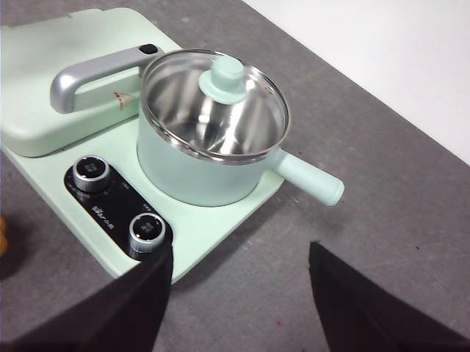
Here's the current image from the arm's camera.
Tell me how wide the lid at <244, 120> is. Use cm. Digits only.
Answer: 10.5
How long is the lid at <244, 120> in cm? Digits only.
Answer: 15.6
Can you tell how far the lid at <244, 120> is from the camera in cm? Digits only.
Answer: 38.3
